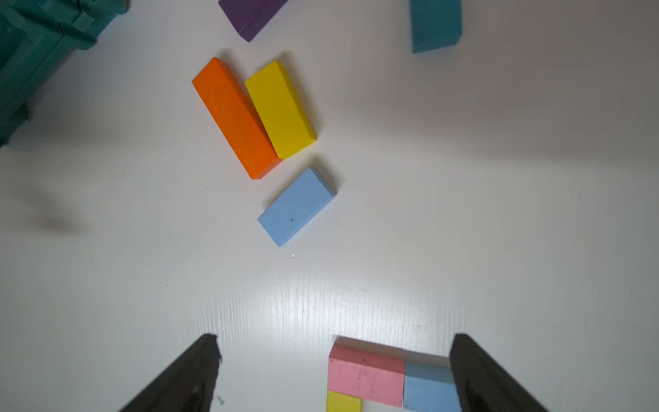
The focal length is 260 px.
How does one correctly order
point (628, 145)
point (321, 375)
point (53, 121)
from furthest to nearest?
point (53, 121) → point (321, 375) → point (628, 145)

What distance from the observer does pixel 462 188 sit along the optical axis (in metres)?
0.182

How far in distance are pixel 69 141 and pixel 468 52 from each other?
1.208ft

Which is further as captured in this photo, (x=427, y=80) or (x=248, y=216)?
(x=248, y=216)

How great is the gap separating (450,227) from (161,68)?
0.886 ft

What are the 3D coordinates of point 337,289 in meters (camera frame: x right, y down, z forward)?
(0.007, 0.065, 0.211)

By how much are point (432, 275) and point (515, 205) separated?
0.072 metres

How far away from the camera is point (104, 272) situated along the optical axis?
0.266 meters

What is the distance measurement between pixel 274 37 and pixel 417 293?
0.217m

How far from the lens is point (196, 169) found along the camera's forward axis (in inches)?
8.93

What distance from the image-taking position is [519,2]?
0.537 ft

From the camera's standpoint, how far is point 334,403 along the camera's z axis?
0.693 ft

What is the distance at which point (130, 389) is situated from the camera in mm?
277

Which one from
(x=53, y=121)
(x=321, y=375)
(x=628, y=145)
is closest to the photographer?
(x=628, y=145)

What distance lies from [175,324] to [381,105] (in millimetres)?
270

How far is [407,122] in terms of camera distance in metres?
0.186

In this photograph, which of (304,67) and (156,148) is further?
(156,148)

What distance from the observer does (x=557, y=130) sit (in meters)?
0.166

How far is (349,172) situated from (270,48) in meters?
0.111

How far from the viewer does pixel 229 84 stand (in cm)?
20.2

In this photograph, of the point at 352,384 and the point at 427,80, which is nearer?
the point at 427,80

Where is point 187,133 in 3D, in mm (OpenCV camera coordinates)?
(-125, -59, 225)

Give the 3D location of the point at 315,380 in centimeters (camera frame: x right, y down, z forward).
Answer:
(-1.3, 14.4, 22.4)
